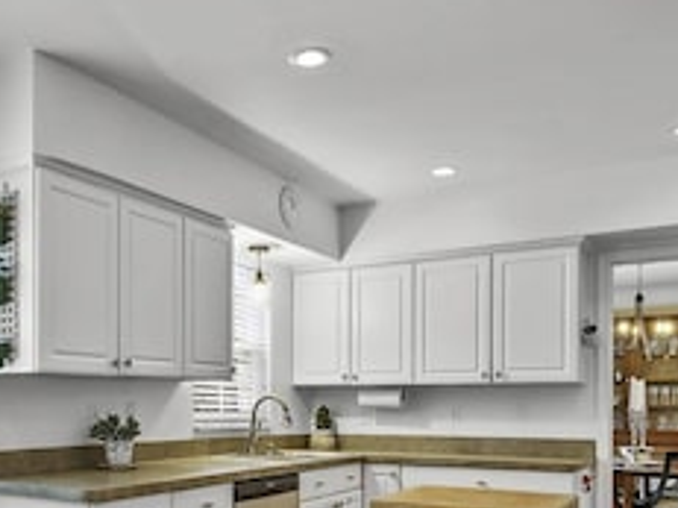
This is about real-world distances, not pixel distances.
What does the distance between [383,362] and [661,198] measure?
69.6 inches

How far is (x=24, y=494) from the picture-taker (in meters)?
2.91

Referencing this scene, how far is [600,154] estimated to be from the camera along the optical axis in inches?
189

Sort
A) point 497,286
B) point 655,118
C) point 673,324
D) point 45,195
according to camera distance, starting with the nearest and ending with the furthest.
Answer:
point 45,195
point 655,118
point 497,286
point 673,324

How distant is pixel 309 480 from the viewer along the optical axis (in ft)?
14.2

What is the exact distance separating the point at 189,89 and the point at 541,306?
2.48 metres

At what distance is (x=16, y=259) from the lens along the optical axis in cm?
314

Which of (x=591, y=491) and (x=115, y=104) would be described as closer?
(x=115, y=104)

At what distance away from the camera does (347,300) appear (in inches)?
215

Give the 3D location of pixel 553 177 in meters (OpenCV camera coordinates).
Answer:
(1.18, -0.39, 5.13)

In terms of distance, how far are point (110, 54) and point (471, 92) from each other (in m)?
1.56

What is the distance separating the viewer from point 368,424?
5571mm

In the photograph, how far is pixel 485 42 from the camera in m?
3.35

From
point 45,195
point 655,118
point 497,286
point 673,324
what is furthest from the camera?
point 673,324

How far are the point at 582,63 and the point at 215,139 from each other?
67.8 inches

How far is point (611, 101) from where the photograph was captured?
13.2 feet

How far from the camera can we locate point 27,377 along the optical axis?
3.40 meters

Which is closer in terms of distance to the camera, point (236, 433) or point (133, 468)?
point (133, 468)

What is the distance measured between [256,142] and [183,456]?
5.79 ft

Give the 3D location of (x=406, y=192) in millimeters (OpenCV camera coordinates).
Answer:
(376, -349, 5395)

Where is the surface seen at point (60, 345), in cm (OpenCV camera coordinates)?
(-115, 37, 316)

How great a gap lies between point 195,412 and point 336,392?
1.34 metres

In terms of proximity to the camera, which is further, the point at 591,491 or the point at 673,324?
the point at 673,324
